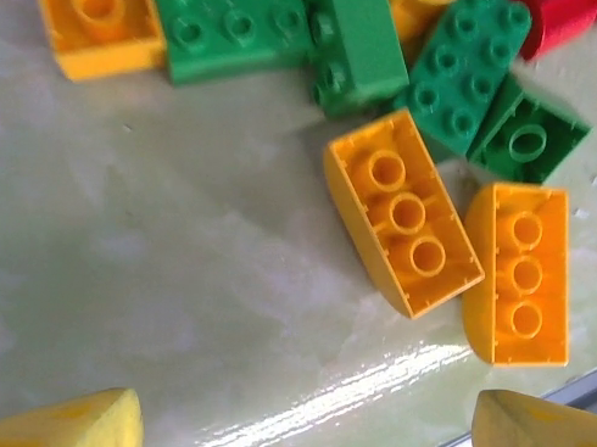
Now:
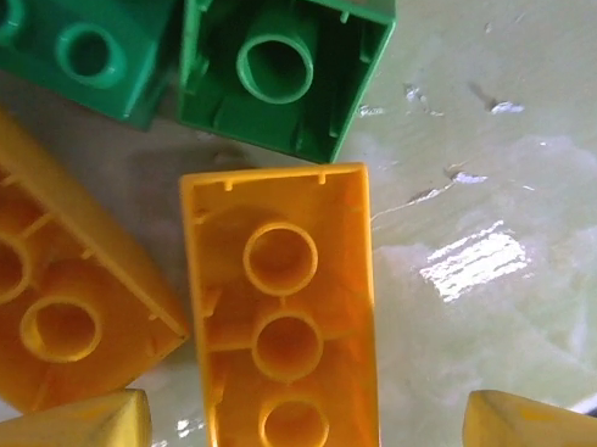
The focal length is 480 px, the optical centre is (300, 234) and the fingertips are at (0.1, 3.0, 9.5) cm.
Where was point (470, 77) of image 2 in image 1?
[584, 163]
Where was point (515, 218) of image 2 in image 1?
out of view
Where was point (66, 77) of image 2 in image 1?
[447, 131]
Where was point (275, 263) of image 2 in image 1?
[523, 233]
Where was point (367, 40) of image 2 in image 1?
[577, 138]
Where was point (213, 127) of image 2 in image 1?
[485, 167]
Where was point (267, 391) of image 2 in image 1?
[514, 299]
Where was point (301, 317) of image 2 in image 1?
[533, 262]
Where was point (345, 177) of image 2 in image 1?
[556, 196]
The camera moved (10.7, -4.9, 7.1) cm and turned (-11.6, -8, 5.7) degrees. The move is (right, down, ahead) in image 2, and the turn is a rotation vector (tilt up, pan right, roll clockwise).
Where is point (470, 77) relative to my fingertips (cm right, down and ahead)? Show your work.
Match in image 1: (584, 163)
Lens distortion: small
Without the rotation = (584, 163) rotated by (11.6, 8, -5.7) degrees = (690, 9)
Shift in x = 690 - 470 = 220 px
Pixels from centre = 690 - 300 = 390 px
Depth = (focal length * move right - pixels from centre * move ahead) / shift = (480 * 10.7 - 390 * 7.1) / 220 = (5136 - 2769) / 220 = 2367 / 220 = 10.8 cm
Right of the camera = (x - centre x) * depth / focal length = (470 - 300) * 10.8 / 480 = 3.8 cm
Down from the camera = (y - centre y) * depth / focal length = (77 - 234) * 10.8 / 480 = -3.5 cm
Offset = (right, down, depth) - fingertips = (3.8, -3.5, 10.8) - (0.1, 3.0, 9.5) = (3.7, -6.5, 1.3) cm
Between the fingers? no
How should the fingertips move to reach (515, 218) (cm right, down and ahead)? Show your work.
Match in image 1: out of view, so can't triangulate
Estimated depth ≈ 11.0 cm
Right of the camera = (x - centre x) * depth / focal length = (515 - 300) * 11.0 / 480 = 4.9 cm
Down from the camera = (y - centre y) * depth / focal length = (218 - 234) * 11.0 / 480 = -0.4 cm
Offset = (right, down, depth) - fingertips = (4.9, -0.4, 11.0) - (0.1, 3.0, 9.5) = (4.8, -3.4, 1.5) cm
Between the fingers? no
